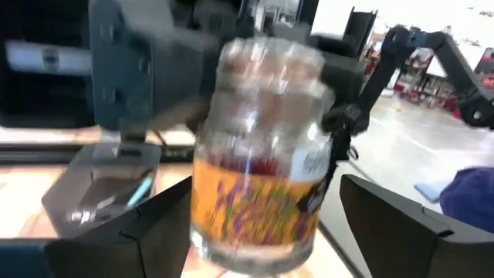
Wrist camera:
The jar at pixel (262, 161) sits 4.9 centimeters from the gripper's fingertips.
